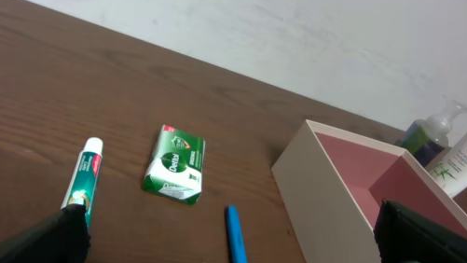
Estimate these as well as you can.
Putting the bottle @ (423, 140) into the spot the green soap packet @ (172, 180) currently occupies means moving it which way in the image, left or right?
Left

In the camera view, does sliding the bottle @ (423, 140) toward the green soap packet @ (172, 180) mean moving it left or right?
Left

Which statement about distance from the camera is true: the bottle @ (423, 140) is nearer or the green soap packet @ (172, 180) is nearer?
The green soap packet is nearer

